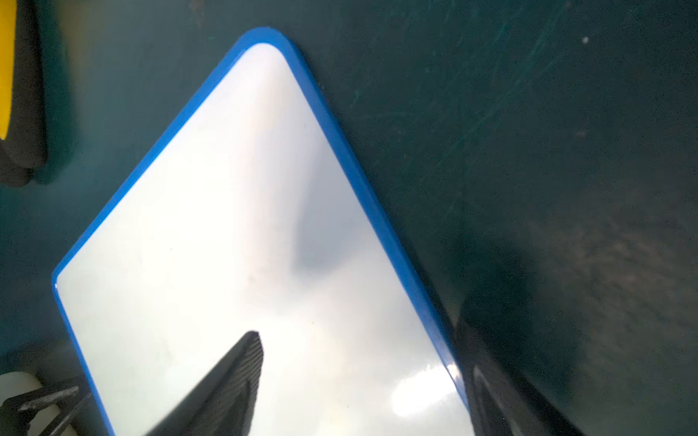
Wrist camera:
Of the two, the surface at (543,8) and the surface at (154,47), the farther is the surface at (154,47).
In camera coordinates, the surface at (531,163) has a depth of 8.0 centimetres.
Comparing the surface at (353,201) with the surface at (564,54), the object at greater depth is the surface at (353,201).
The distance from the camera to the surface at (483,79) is 8.1 centimetres.
